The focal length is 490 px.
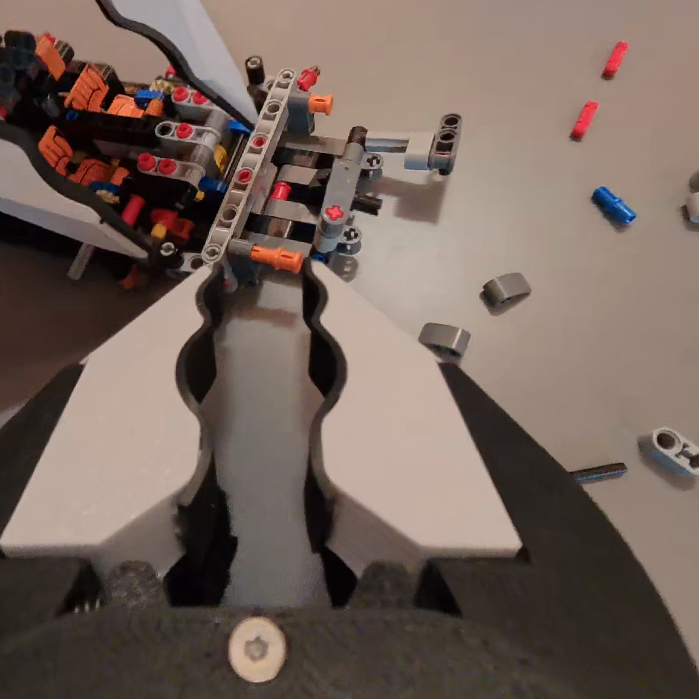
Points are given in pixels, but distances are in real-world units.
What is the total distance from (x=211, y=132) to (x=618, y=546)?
15.8 centimetres

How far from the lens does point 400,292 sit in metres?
0.180

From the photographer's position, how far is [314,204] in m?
0.181

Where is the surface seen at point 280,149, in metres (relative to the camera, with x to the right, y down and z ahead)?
(-0.028, -0.079, 0.184)

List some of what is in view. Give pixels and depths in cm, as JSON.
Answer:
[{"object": "orange pin", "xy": [274, 255], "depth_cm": 15.3}, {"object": "grey cross beam", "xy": [251, 160], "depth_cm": 16.6}]

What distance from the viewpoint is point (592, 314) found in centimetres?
17.8

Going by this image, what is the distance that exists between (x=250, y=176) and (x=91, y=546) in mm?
134

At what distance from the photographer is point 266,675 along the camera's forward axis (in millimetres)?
53

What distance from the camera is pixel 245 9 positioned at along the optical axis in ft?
0.728

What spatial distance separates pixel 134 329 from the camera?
0.312ft

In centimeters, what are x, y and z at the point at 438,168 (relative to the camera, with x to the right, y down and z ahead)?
(2.9, -6.5, 17.5)

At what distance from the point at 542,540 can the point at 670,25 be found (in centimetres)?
23.3

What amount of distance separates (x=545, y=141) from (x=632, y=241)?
0.161 feet

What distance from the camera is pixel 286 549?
0.510 feet

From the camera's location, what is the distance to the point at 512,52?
210 millimetres
